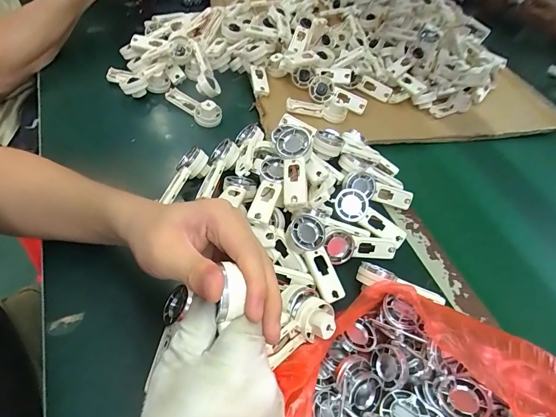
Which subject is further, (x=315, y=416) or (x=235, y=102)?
(x=235, y=102)

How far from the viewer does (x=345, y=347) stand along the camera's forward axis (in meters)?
0.334

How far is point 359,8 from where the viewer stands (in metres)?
0.707

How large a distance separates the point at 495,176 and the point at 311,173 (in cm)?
39.2

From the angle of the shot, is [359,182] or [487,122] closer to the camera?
[359,182]

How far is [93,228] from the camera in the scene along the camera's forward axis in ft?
0.988

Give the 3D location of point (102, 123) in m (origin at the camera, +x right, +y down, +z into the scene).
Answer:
(-0.294, -0.142, 0.589)

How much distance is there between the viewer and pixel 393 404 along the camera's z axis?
0.989 feet

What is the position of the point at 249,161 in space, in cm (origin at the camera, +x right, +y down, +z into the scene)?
(-3.5, -5.8, 43.3)

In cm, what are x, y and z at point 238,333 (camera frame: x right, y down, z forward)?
(-2.4, 7.7, 21.5)

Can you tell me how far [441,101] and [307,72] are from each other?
25.1 centimetres

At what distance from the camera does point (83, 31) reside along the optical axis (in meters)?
0.655

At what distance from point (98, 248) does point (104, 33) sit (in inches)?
18.68

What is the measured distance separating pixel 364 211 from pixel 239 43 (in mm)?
351

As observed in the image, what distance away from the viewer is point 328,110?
0.541m

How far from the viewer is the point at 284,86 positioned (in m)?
0.591

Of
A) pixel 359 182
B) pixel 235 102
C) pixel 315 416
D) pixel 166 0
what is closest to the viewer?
pixel 315 416

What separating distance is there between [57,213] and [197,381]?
0.682 ft

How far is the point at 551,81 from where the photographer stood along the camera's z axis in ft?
2.450

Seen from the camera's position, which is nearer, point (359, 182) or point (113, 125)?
point (359, 182)

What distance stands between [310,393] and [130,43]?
57.7cm

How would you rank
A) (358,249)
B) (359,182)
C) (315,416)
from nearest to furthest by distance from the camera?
1. (315,416)
2. (358,249)
3. (359,182)

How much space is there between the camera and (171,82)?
0.574m
